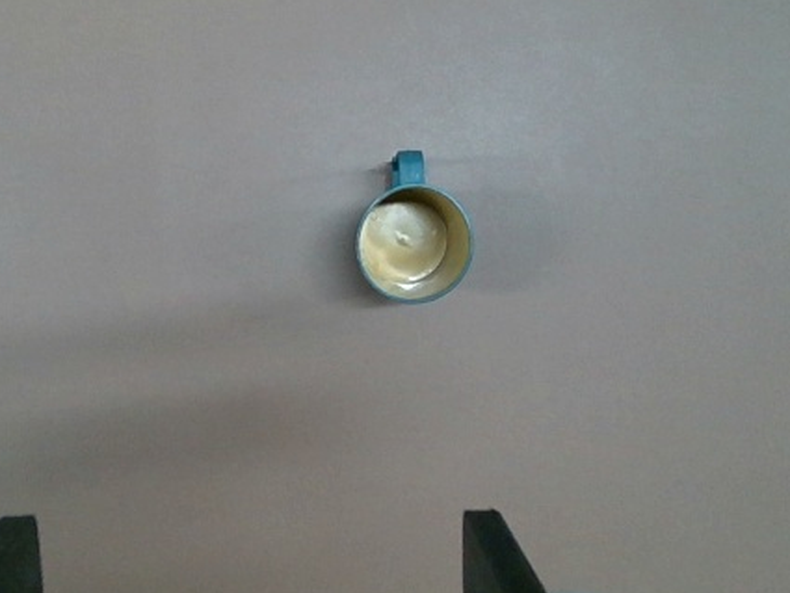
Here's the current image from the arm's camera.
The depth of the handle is 53.6 cm.
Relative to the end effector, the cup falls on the right.
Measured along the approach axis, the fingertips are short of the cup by 42.8 cm.
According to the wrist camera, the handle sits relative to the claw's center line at 8.8 cm up.
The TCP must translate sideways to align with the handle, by 9.2 cm to the right.
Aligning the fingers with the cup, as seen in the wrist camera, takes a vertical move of 2.4 cm up.
